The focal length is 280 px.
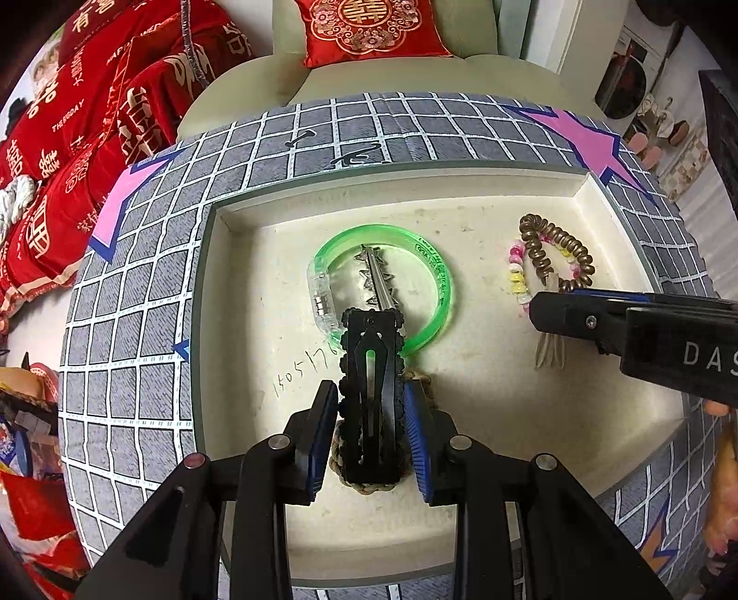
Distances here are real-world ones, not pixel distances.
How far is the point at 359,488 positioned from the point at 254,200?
6.73 inches

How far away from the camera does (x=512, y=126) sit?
9.02 inches

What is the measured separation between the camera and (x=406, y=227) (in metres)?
0.173

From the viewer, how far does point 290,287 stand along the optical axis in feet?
0.524

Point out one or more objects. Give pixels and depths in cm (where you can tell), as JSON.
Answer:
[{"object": "silver toothed clip", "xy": [377, 281], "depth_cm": 15.2}, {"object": "table", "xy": [139, 322], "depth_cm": 15.8}, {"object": "cream tray", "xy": [483, 416], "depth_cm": 13.2}, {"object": "green bangle", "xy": [437, 273]}, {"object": "black snap clip", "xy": [371, 392], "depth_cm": 12.0}]

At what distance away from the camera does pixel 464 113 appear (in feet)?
0.771

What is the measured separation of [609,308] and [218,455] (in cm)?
18.0

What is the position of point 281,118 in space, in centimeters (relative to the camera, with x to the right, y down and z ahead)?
(-9.7, -21.0, 23.9)

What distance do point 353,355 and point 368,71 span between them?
0.681m

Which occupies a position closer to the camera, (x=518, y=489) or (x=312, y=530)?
(x=518, y=489)

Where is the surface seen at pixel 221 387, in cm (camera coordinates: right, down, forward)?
(-7.8, 3.7, 13.0)

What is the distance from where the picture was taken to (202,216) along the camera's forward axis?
0.189m

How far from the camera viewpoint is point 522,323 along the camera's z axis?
149 mm

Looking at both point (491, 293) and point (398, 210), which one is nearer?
point (491, 293)

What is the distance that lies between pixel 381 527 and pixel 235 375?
111mm

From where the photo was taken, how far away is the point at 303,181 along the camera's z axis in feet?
0.502

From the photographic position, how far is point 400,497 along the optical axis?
0.390ft

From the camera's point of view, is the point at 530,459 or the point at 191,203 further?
the point at 191,203
